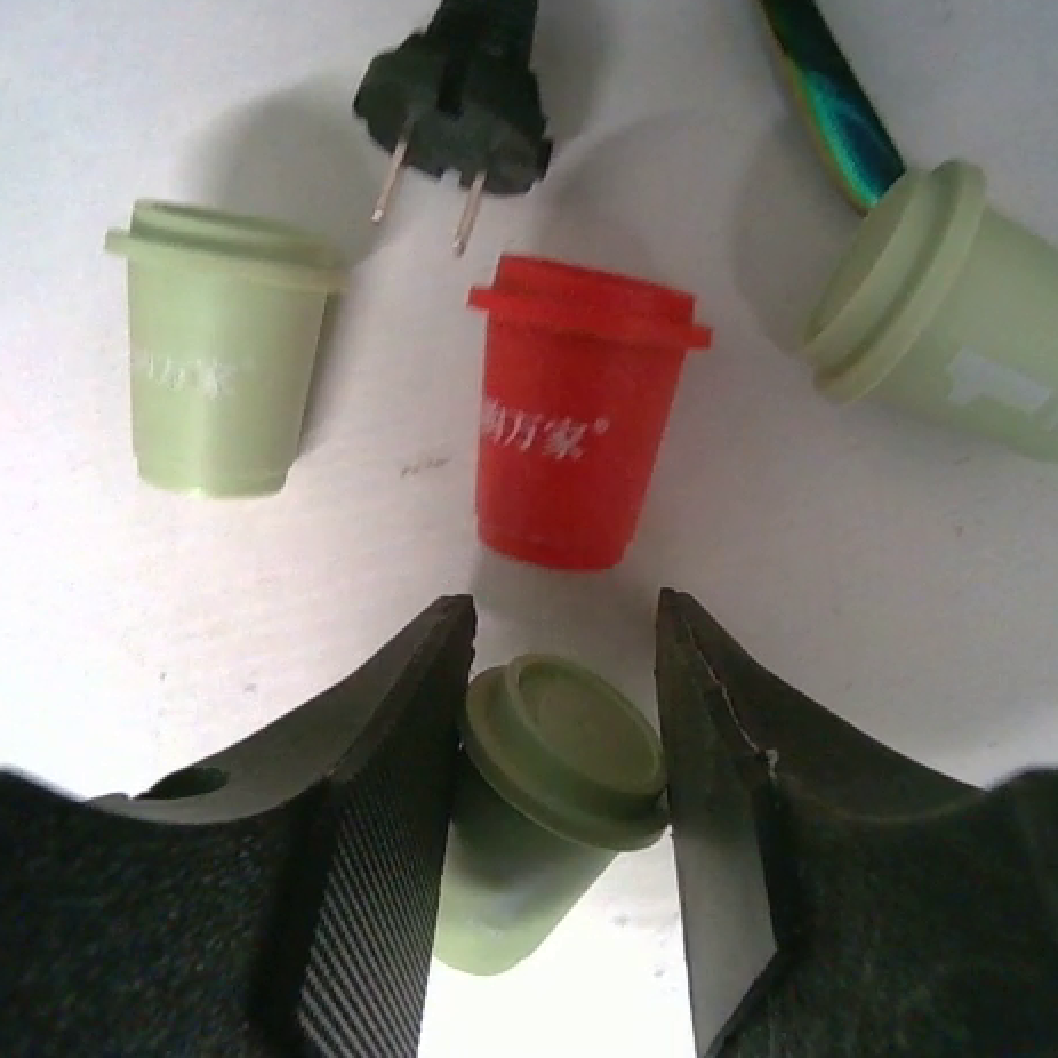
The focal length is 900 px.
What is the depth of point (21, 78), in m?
0.165
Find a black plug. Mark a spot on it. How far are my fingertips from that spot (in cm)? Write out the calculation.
Where the fingertips would meet: at (532, 624), depth ≈ 14.9 cm
Black plug: at (446, 99), depth ≈ 13.3 cm
Ahead = object depth - fingertip depth = 13.3 - 14.9 = -1.6 cm
Right of the fingertips ≈ -1.2 cm
Down from the fingertips ≈ -8.0 cm
Distance = sqrt(ahead^2 + right^2 + down^2) = sqrt((-1.6)^2 + (-1.2)^2 + (-8.0)^2) = 8.2 cm
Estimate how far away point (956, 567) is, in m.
0.143
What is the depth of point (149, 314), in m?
0.132
